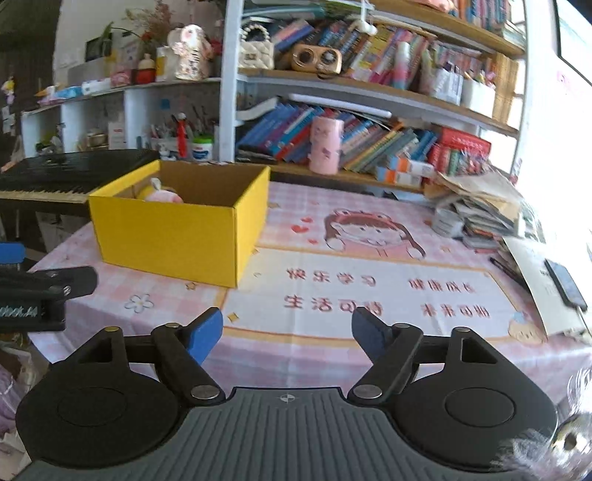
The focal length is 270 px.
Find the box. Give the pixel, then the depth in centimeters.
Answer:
[174, 233], 32.7 centimeters

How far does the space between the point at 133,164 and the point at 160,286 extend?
0.556m

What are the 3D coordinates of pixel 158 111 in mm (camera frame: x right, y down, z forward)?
(-522, -553, 960)

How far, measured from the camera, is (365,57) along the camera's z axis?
25.44 inches

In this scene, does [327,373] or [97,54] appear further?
[97,54]

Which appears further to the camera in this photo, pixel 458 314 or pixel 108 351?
pixel 458 314

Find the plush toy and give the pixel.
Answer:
(165, 195)

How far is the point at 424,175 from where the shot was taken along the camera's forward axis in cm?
74.7

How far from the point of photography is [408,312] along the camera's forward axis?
0.344m

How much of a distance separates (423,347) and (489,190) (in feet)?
2.393

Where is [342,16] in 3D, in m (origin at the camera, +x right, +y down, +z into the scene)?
(0.162, -0.655, 0.573)

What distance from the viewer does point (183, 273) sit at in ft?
1.181

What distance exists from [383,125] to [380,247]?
460 millimetres

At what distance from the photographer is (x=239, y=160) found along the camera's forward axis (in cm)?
79.7

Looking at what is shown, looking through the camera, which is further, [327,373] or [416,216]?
[416,216]

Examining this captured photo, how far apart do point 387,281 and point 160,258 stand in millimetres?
334

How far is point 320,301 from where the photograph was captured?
0.356 meters

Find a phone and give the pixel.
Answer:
(566,285)

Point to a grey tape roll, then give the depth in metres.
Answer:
[448,222], 0.562 metres

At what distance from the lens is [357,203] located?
694mm

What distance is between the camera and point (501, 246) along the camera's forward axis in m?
0.535
